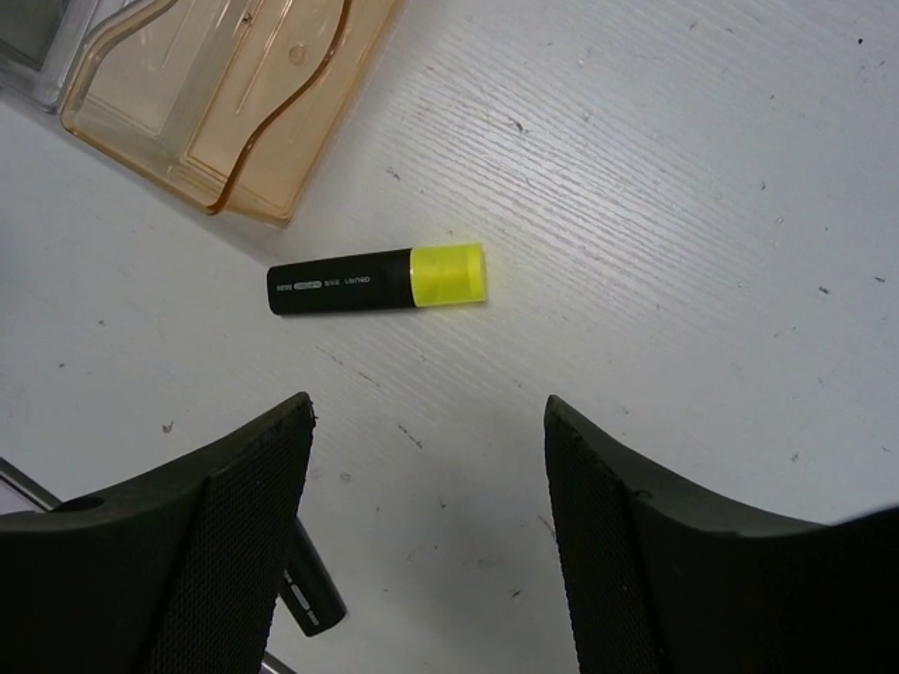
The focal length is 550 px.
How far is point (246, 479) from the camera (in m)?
0.101
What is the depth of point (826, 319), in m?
0.235
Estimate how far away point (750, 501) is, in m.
0.245
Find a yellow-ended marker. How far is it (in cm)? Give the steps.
Location: (413, 277)
Opposite edges: (268, 287), (485, 273)
Apparent span = sqrt((485 - 268)^2 + (287 - 273)^2) = 217 px
Real span: about 10.6 cm
Distance from the camera = focal length * real span / apparent span = 550 * 10.6 / 217 = 26.9 cm
